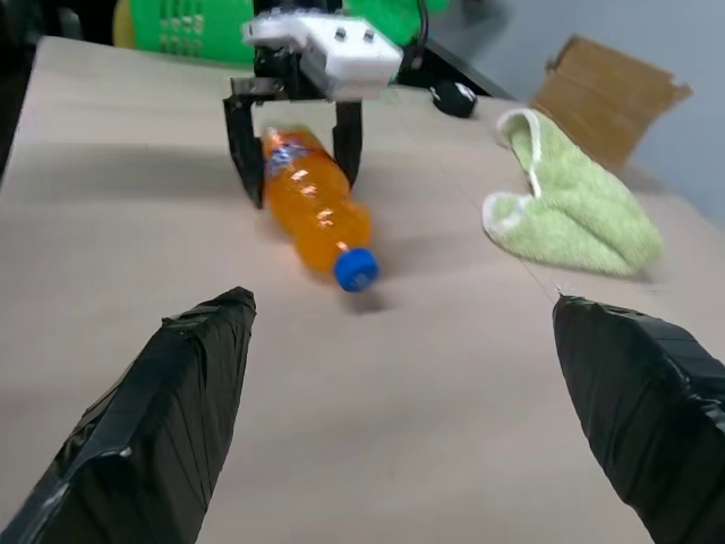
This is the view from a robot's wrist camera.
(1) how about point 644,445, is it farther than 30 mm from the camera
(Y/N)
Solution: Y
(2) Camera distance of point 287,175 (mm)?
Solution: 302 mm or so.
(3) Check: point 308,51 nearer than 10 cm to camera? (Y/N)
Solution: N
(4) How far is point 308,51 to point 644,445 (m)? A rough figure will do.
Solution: Straight line: 0.26 m.
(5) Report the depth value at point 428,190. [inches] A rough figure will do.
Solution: It's about 17 in away.
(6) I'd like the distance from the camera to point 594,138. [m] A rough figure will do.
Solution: 0.53 m or so.
